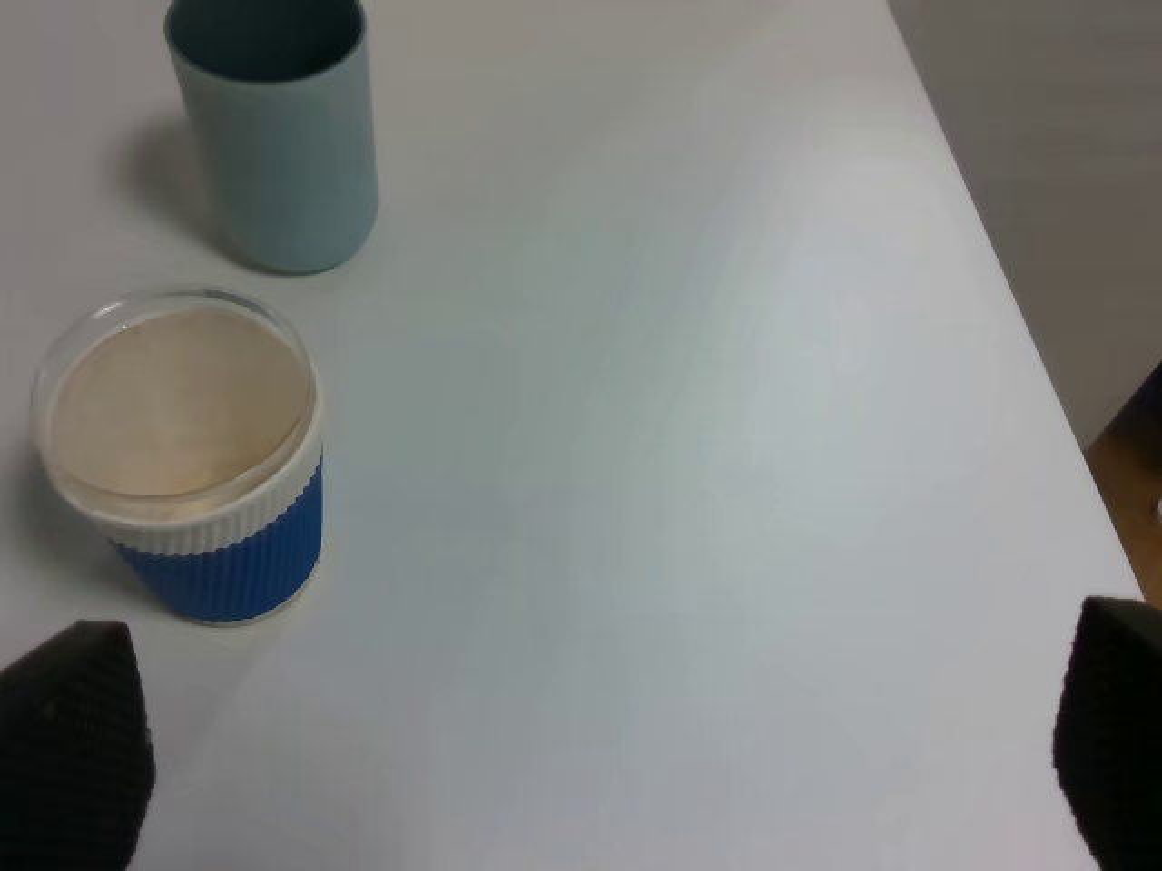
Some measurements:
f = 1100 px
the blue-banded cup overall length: 0.099 m
